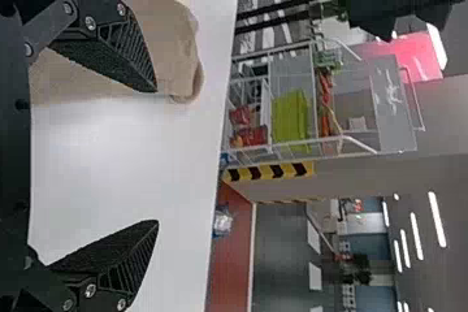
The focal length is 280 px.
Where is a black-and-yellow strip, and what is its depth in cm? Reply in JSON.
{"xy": [290, 170], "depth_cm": 228.7}
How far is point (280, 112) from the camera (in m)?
1.709
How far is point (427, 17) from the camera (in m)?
1.912
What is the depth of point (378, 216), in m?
12.224
